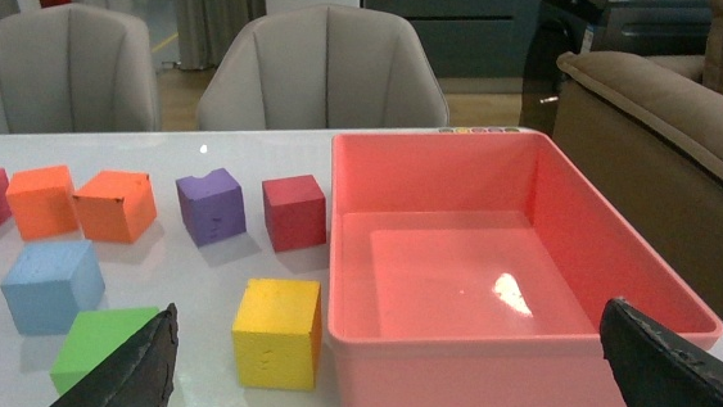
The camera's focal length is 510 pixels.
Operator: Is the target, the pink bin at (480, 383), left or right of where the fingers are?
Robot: right
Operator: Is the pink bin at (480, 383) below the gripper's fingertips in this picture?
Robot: yes
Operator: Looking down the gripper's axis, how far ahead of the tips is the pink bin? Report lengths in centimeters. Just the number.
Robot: 15.2
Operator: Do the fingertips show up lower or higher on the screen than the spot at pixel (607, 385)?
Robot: higher
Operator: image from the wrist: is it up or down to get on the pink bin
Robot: down
